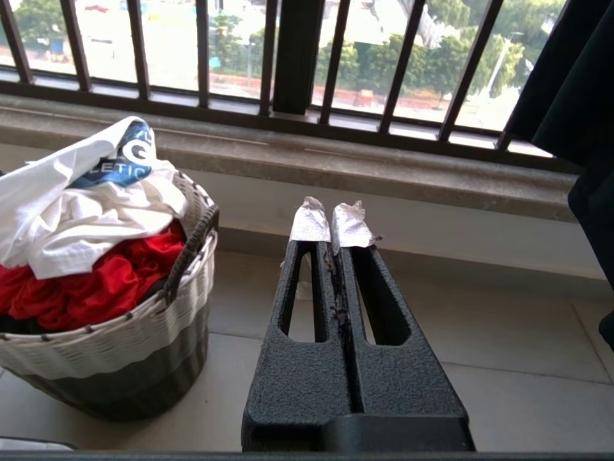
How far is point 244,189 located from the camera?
913mm

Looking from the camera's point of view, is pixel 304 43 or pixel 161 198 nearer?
pixel 161 198

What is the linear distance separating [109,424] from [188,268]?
1.231ft

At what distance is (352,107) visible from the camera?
0.946 m

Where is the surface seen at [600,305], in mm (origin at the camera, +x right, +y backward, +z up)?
(699, -1007, -178)

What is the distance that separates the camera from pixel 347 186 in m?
0.885

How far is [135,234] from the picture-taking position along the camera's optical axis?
1.659 ft

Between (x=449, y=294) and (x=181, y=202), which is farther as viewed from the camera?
(x=449, y=294)

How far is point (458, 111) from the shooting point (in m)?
0.915

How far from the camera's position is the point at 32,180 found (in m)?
0.462

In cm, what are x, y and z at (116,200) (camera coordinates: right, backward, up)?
(-24.2, -51.8, 3.9)

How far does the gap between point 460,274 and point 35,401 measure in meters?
0.912

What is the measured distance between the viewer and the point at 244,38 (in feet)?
2.797

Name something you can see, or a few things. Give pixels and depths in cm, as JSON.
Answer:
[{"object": "basket", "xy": [74, 346], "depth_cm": 44.4}]

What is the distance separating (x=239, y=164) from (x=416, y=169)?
37.6 centimetres

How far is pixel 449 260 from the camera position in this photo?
100.1cm

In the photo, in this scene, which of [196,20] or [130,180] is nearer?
[130,180]

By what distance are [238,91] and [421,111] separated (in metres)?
0.412
